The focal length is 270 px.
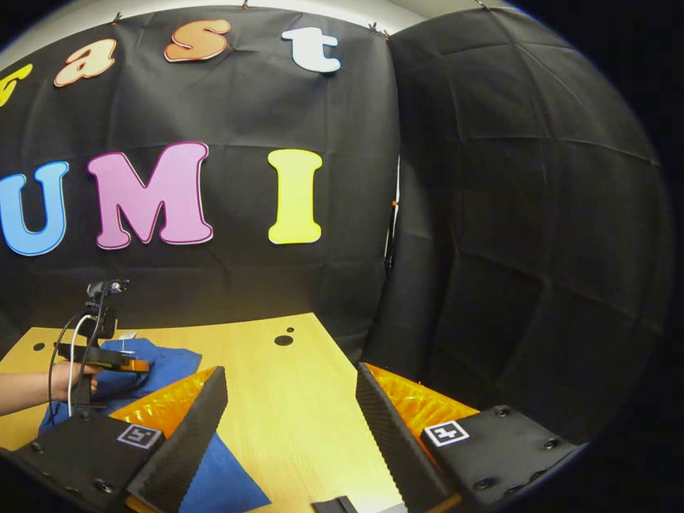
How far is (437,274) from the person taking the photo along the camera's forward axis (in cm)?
82.8

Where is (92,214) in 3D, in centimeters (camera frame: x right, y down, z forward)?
(-64.3, -13.7, 44.3)

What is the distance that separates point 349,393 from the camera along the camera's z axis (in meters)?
0.482

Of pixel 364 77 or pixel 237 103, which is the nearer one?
pixel 237 103

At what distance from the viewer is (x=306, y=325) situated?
779mm

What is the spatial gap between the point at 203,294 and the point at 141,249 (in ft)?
0.786

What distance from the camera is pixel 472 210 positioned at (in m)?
0.672

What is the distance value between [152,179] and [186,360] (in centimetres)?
53.3

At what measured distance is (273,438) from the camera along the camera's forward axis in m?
0.336

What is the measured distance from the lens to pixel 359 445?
338 mm

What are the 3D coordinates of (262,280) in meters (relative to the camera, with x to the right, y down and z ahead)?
(-0.238, 0.081, 0.752)

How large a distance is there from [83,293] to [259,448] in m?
0.707

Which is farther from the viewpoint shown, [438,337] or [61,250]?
[438,337]

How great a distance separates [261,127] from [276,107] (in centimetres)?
9.2

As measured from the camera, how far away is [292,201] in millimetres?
719

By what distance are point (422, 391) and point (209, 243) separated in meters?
0.673

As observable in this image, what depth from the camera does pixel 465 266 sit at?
717 millimetres

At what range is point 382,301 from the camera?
0.980m

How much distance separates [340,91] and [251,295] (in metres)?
0.812

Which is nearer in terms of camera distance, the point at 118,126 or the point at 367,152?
the point at 118,126

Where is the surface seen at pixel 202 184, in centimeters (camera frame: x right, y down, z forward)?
(-35.1, -21.8, 58.3)
